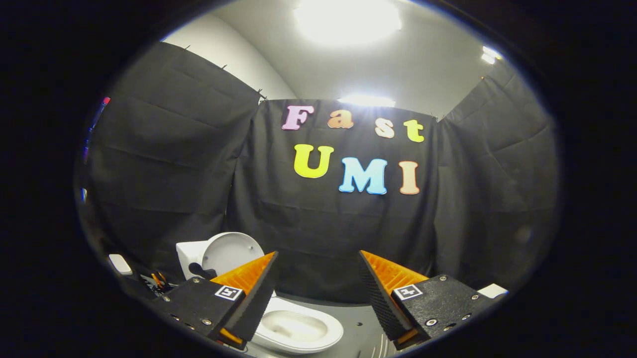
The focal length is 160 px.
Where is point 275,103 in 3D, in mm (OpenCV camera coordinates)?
(-467, -877, 1348)

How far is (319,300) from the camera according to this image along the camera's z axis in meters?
1.004

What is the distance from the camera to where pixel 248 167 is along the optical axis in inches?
48.48

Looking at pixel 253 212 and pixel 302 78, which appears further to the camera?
pixel 302 78

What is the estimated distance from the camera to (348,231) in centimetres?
107.5

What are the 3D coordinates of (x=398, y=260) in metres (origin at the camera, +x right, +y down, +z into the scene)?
(0.567, 0.681, 0.960)

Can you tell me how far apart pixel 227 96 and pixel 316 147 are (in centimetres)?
93.2

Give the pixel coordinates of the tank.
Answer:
(189,256)

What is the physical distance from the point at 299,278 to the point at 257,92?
1970mm

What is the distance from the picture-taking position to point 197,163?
2.861 feet

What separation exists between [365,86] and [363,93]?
186 mm

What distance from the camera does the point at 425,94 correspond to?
178.5 cm

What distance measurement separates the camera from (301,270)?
1.071 meters

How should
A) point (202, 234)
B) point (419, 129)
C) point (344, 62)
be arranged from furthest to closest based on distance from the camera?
point (344, 62)
point (419, 129)
point (202, 234)

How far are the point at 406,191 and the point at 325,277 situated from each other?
0.970m

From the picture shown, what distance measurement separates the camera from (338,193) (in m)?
1.141

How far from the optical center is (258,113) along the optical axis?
52.19 inches

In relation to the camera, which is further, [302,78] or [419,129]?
[302,78]
